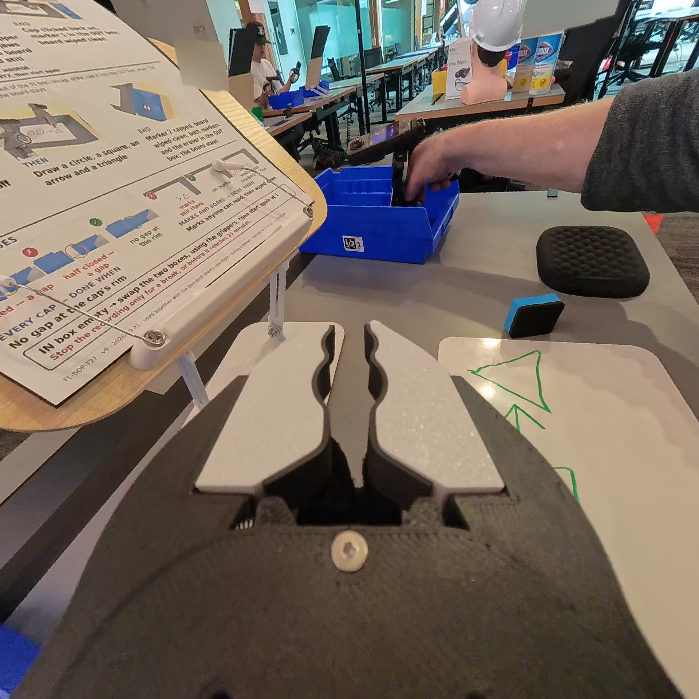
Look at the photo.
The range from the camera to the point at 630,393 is 0.295 meters.
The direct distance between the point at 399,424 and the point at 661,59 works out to 6.867 meters.
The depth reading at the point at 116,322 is 0.186 meters.
